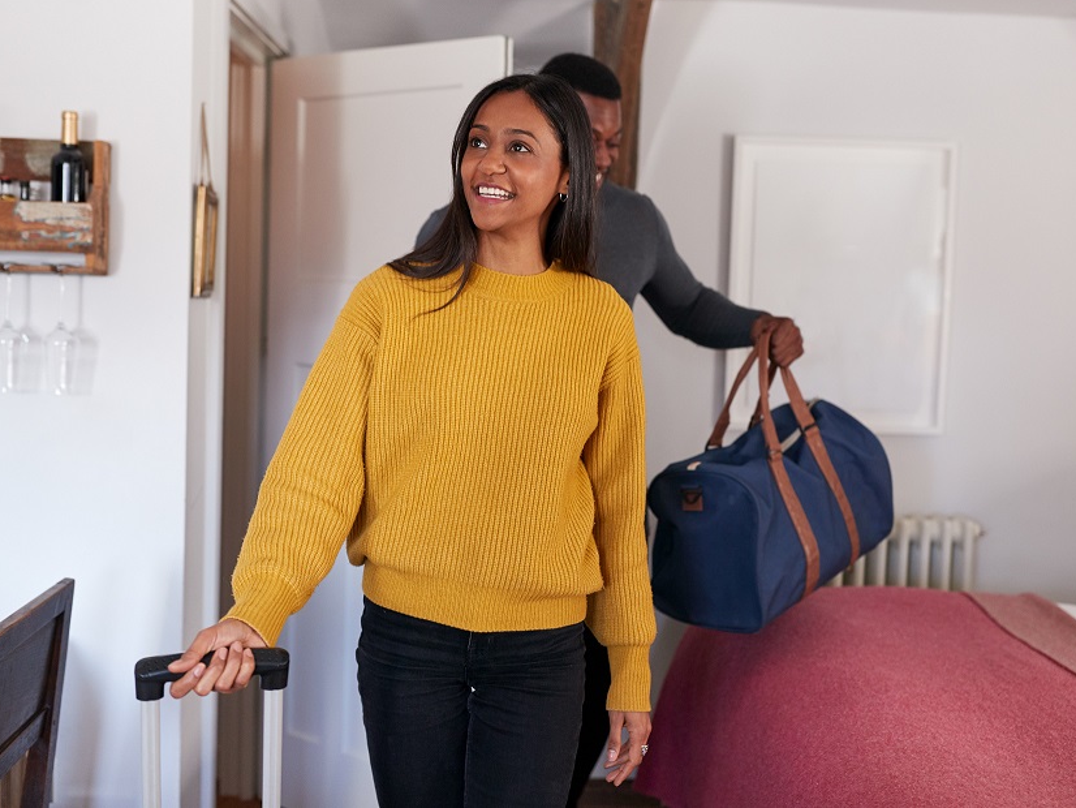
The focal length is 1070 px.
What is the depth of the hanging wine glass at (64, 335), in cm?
201.0
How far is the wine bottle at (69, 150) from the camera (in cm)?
193.9
